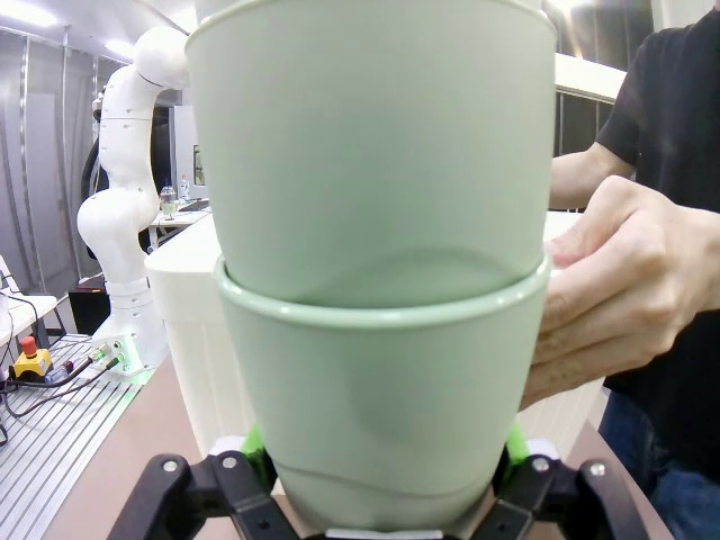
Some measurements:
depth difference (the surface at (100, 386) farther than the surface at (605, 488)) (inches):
25.8
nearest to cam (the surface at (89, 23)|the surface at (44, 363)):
surface at (44, 363)
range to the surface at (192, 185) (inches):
131.0
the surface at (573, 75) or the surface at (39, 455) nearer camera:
surface at (39, 455)
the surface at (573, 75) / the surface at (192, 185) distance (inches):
219.2
